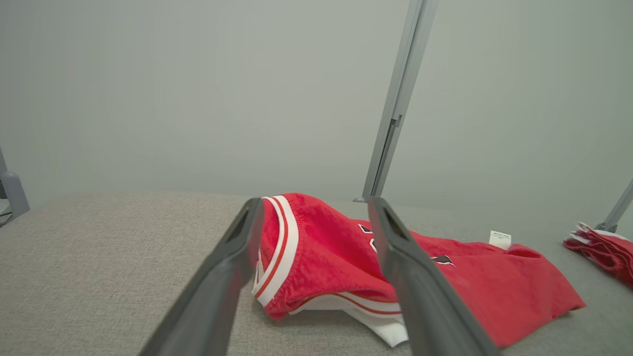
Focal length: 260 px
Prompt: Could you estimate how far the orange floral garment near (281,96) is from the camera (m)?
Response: I can't answer that: there isn't an orange floral garment in the photo.

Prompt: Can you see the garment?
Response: yes

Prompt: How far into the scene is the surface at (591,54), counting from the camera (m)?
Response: 0.693 m

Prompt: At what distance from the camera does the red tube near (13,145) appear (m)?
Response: I can't see the red tube here.

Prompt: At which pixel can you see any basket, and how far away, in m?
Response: The camera can't see the basket from here.

